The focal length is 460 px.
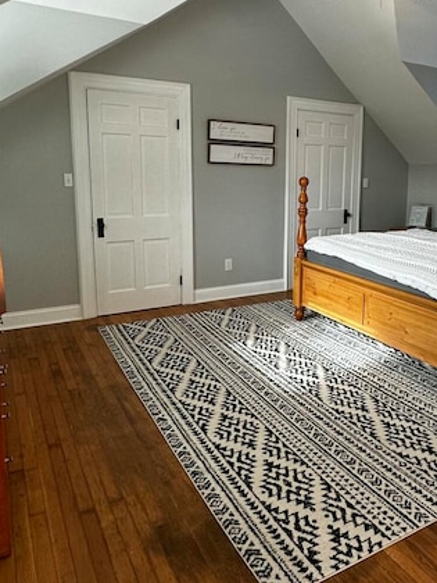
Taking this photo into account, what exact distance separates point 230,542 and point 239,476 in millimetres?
332

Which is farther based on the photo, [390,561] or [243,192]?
[243,192]

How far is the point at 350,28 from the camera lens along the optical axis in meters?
3.81

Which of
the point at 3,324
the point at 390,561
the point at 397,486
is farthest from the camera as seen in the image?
the point at 3,324

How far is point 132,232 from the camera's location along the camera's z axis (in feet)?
13.8

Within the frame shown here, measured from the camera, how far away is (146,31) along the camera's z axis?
3754 millimetres

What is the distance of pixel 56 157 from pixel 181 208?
1111 millimetres

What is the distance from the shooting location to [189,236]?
4.39 m

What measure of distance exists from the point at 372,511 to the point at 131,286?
9.83ft

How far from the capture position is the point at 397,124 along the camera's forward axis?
4711mm

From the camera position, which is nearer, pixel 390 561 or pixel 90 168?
pixel 390 561

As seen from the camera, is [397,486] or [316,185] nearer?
[397,486]

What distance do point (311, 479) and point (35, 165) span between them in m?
3.10

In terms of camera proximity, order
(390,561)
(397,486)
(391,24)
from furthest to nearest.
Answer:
(391,24), (397,486), (390,561)

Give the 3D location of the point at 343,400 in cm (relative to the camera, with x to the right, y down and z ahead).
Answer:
(72, 59, 258)

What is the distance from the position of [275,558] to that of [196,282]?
10.2 feet

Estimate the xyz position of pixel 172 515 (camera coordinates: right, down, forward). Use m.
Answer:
(-0.15, 0.83, 1.90)

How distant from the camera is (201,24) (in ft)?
12.8

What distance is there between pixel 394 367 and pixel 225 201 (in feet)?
7.65

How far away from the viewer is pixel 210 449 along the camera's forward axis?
7.44 feet

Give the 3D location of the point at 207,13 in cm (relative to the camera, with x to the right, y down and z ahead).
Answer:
(-9, -251, 390)

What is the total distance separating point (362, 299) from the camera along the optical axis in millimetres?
3124

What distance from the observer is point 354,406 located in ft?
8.26
